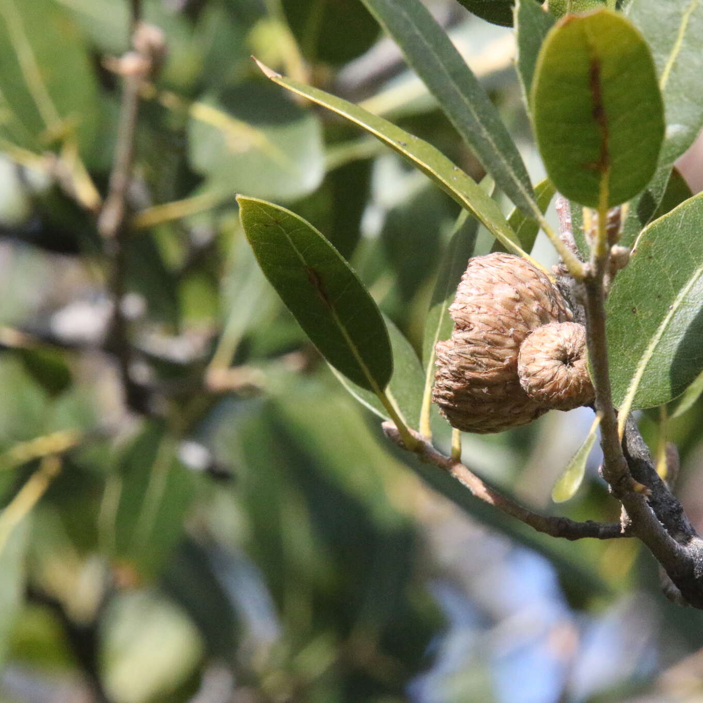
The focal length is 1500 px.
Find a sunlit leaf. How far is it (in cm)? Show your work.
Position in the image: (417, 158)
Edge pixels: (263, 67), (522, 251)
Size in the image = sqrt((522 - 263)^2 + (251 - 67)^2) = 318 px
Actual size: about 4.4 cm
Depth = focal length * actual size / size in the image = 1500 * 4.4 / 318 = 20.8 cm
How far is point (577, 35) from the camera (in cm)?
18.1
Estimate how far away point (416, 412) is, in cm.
25.2
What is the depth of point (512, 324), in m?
0.23
